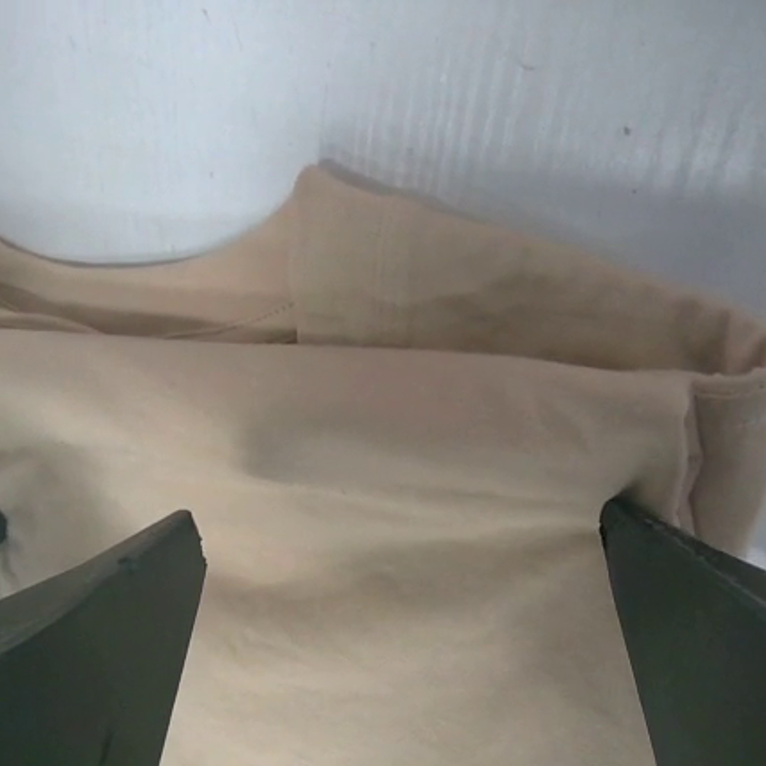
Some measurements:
(1) sideways offset the beige cloth at (410, 688) vs gripper
Answer in metres.
Solution: Right: 0.002 m.
(2) What's the camera's distance to the beige cloth at (410, 688)? Answer in metres.
Solution: 0.211 m.
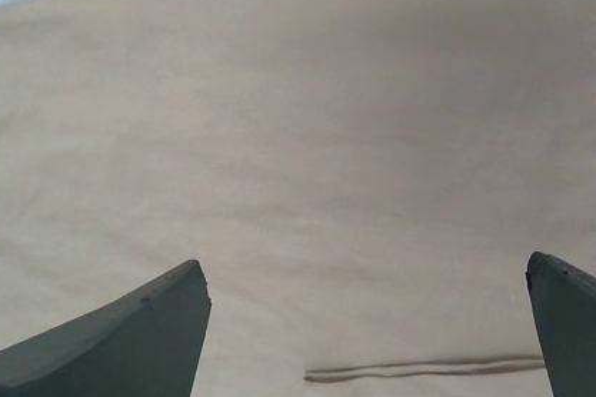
(3) sideways offset the beige cloth at (586, 84) vs gripper
Answer in metres.
Solution: Right: 0.089 m.
(4) What's the camera's distance to the beige cloth at (586, 84)? Answer in metres.
Solution: 0.229 m.
